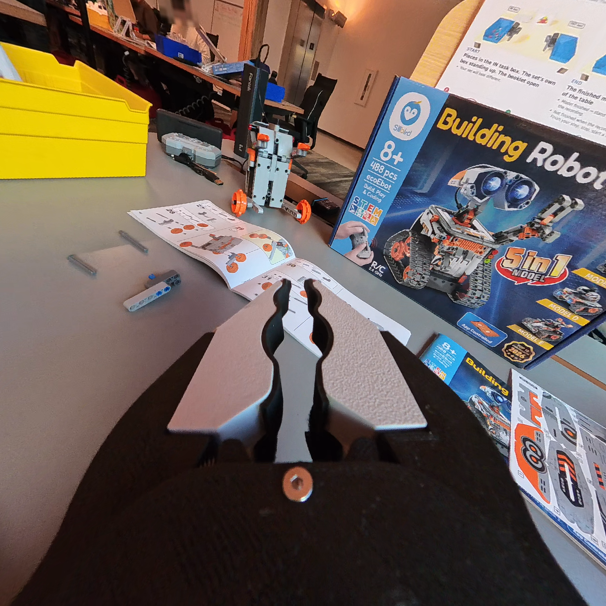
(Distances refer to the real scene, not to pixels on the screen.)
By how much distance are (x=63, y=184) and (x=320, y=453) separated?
17.25 inches

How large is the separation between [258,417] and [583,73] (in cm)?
52.0

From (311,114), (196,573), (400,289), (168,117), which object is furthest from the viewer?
(311,114)

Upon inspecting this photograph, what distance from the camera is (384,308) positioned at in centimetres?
34.4

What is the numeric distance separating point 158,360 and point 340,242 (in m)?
0.310

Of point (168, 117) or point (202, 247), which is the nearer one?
point (202, 247)

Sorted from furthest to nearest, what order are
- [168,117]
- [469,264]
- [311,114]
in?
[311,114] > [168,117] > [469,264]

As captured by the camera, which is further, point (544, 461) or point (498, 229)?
point (498, 229)

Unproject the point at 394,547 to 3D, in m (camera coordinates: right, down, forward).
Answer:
(0.015, 0.040, 0.042)

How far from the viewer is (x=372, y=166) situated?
0.343m

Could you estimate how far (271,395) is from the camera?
7.2 cm

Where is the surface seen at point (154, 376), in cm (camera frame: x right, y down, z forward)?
(-10.8, 5.3, 18.7)

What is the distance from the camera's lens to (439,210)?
0.317 metres

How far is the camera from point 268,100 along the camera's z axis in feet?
6.475

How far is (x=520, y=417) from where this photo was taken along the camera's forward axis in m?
0.267

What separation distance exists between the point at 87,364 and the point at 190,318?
0.261 feet

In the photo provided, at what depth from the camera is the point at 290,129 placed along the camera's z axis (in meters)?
2.795

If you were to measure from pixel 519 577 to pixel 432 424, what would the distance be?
0.028 m

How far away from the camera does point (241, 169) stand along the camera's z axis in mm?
593

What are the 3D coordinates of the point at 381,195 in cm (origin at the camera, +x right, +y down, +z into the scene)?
(10.5, -14.6, 35.0)

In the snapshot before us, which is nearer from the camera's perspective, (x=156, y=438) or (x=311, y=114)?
(x=156, y=438)

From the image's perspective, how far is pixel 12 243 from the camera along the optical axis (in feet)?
0.779

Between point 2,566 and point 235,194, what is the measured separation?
41.0 centimetres
